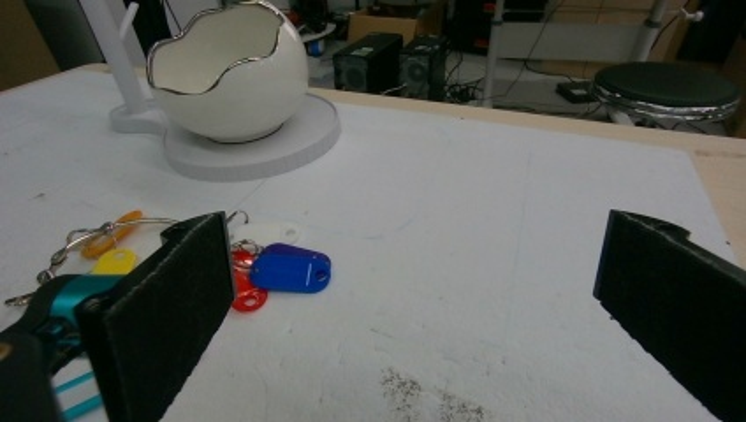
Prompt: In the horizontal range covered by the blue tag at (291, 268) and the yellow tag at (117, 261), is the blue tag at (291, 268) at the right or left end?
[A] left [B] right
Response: [B] right

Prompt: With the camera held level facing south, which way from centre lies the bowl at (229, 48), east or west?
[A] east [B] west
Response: [A] east

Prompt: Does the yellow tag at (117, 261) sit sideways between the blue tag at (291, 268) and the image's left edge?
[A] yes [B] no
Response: [A] yes

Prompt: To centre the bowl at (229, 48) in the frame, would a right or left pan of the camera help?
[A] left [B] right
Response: [A] left

